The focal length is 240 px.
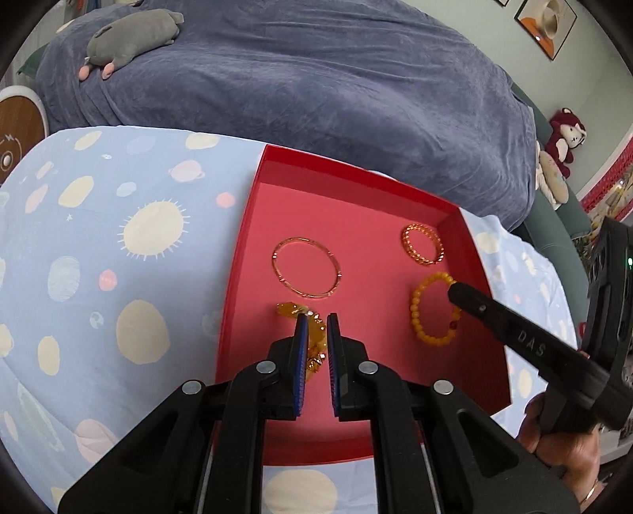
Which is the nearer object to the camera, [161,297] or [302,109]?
[161,297]

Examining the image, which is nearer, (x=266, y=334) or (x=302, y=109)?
(x=266, y=334)

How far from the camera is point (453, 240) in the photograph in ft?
0.879

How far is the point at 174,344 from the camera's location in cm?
14.3

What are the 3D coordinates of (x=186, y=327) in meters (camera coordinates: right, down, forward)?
(-0.094, 0.051, 0.153)

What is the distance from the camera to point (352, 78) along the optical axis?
2.285 ft

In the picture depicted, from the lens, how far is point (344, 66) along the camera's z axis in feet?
2.383

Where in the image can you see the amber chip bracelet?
(313, 344)

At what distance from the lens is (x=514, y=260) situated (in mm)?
358

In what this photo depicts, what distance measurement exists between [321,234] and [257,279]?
7.9 centimetres

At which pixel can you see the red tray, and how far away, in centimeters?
[376,263], 23.8 centimeters

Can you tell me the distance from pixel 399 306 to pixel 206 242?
0.605ft

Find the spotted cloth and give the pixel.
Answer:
(99, 238)

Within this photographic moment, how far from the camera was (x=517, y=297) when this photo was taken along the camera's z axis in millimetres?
302

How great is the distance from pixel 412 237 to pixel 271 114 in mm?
540

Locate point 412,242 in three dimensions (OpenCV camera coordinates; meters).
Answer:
(0.112, -0.017, 0.271)

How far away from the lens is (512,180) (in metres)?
0.815

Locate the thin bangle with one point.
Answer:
(307, 267)

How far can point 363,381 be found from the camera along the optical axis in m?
0.071

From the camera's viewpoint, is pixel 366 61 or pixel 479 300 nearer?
pixel 479 300

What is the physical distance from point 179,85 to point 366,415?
0.798m
